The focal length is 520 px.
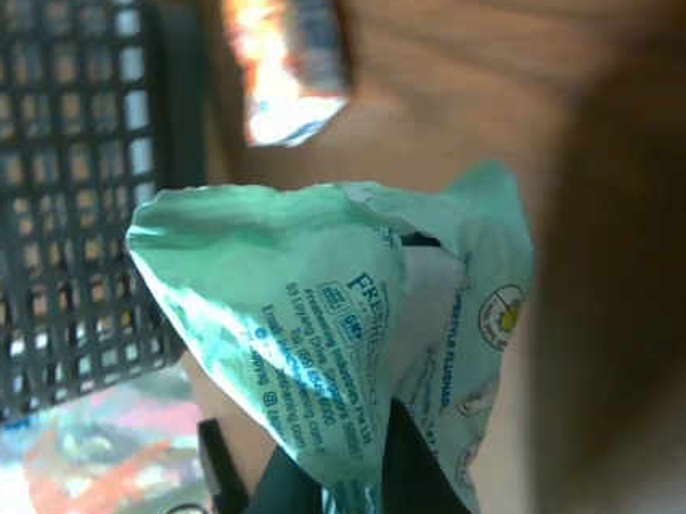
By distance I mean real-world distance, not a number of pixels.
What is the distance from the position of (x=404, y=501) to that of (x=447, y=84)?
0.118m

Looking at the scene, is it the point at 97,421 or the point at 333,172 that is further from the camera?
the point at 97,421

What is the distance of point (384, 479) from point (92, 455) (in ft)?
3.524

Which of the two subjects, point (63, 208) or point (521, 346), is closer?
point (521, 346)

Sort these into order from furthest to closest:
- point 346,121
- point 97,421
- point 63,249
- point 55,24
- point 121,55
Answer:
1. point 97,421
2. point 63,249
3. point 121,55
4. point 55,24
5. point 346,121

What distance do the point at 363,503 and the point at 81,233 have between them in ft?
1.294

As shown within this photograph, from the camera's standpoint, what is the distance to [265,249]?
0.083 m

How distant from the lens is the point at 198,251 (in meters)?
0.086

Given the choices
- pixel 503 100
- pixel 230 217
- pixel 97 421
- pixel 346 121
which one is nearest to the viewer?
pixel 230 217

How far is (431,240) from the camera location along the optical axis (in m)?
0.090

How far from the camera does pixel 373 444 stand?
0.074 meters

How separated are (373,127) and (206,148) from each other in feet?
0.894

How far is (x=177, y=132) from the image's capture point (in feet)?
1.357

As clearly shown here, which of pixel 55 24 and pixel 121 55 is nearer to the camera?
pixel 55 24

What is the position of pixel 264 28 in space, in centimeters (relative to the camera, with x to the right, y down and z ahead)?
(-2.9, -8.6, 19.4)

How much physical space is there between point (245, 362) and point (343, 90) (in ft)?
0.469

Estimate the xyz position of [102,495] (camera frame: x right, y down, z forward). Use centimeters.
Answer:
(-47.4, 47.0, 101.2)

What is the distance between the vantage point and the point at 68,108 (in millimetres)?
364

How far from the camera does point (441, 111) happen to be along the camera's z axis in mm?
152

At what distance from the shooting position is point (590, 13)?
0.105 m

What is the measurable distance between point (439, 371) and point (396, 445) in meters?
0.023

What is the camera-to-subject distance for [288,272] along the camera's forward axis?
0.079 m

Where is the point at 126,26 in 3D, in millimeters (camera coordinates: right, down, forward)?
(-155, -165, 368)
